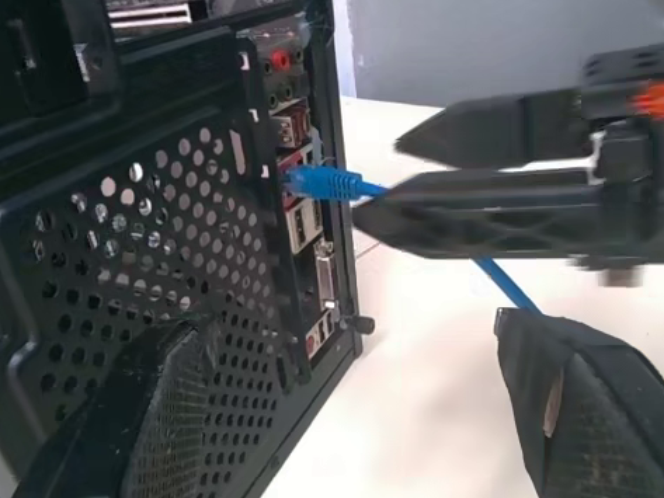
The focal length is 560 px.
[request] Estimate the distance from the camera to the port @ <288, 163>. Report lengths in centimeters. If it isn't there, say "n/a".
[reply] About 22.6 centimeters.
